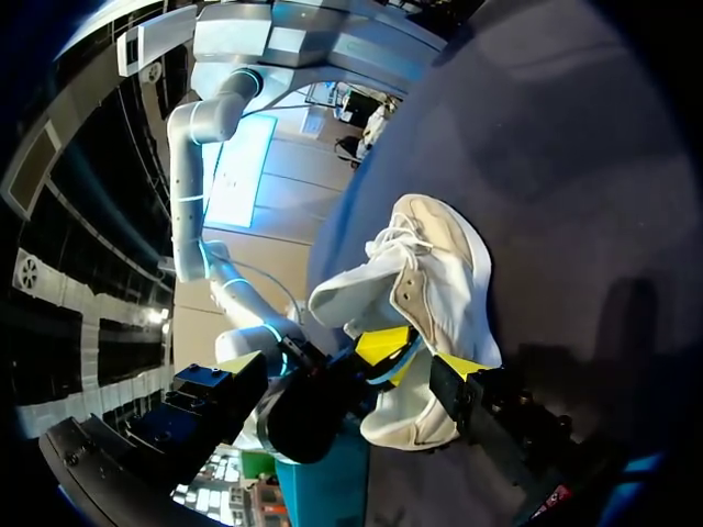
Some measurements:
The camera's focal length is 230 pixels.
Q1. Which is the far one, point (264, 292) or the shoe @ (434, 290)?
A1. point (264, 292)

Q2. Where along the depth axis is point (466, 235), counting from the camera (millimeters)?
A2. 202 mm

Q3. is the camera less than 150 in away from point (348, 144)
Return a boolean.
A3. true

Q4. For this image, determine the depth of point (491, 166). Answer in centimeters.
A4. 21 cm

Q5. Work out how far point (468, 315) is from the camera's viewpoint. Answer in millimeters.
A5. 172 mm

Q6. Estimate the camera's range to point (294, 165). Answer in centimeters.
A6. 250 cm

